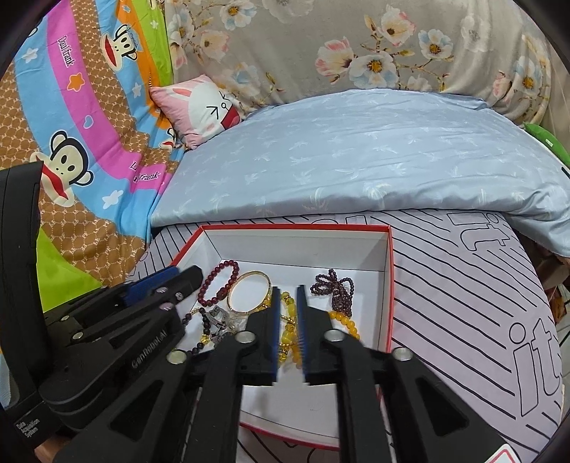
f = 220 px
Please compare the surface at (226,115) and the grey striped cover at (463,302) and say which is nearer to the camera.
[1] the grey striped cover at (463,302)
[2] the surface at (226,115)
1
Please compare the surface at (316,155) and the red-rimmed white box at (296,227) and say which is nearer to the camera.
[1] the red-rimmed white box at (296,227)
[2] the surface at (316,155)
1
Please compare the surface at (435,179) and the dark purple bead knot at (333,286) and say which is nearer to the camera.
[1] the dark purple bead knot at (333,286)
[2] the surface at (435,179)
1
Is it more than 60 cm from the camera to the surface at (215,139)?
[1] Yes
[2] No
1
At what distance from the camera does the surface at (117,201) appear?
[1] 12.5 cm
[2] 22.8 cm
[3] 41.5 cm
3
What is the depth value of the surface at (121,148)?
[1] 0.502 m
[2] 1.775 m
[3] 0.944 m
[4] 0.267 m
1
